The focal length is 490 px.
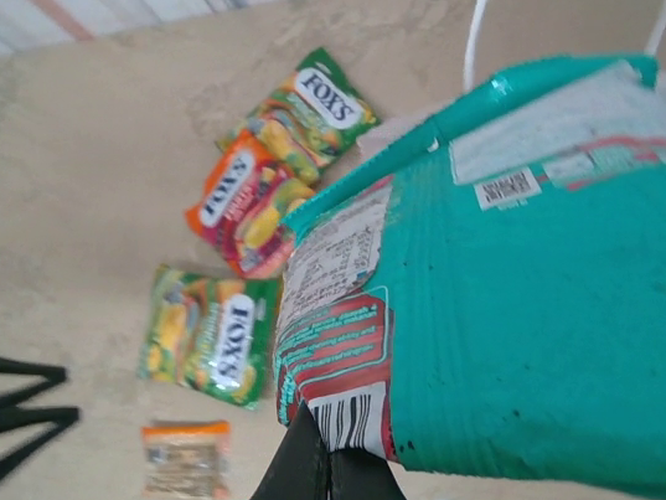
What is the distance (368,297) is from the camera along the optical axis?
101 mm

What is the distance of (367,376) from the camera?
85mm

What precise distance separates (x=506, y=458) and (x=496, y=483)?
42.4cm

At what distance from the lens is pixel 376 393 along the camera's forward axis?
81 millimetres

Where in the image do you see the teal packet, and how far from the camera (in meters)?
(525,309), 0.082 meters

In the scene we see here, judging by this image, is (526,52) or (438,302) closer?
(438,302)

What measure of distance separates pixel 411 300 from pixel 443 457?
0.030m

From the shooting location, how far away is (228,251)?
0.550m

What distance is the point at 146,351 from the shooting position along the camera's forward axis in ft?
1.785

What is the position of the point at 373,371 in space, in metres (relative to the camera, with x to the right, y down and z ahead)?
(0.007, 0.021, 0.085)

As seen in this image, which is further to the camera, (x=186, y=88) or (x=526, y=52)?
(x=186, y=88)

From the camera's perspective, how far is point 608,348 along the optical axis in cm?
7.2

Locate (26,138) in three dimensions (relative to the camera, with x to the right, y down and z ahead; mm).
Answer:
(-467, -170, 732)

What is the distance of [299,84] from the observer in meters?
0.569

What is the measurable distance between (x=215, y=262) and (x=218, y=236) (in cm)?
3.6

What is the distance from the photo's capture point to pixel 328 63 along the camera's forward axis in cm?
57.9

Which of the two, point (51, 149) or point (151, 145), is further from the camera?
point (51, 149)

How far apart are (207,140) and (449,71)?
0.306m
